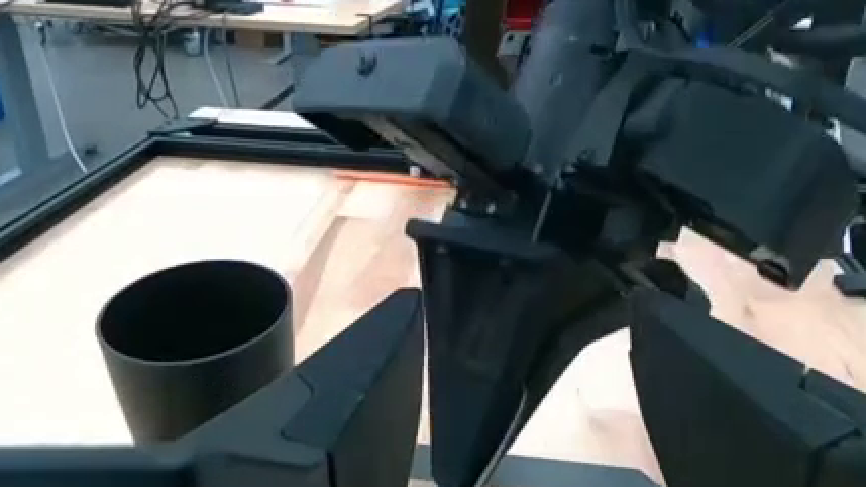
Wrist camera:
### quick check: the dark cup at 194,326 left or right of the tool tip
From what I can see, left.

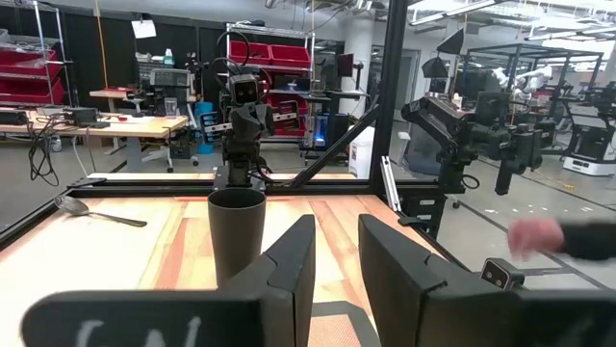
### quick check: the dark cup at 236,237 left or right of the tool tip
From what I can see, left.

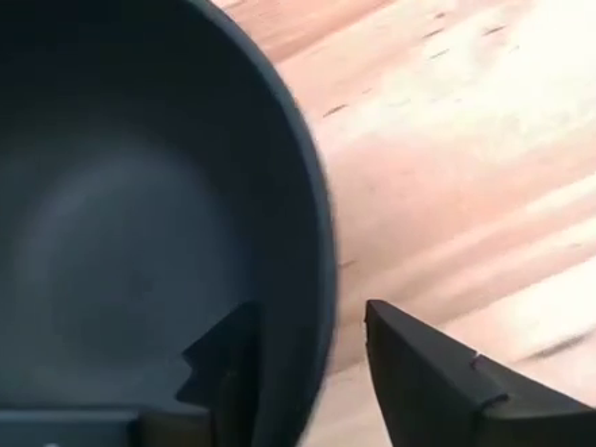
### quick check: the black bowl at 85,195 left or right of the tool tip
From what I can see, left.

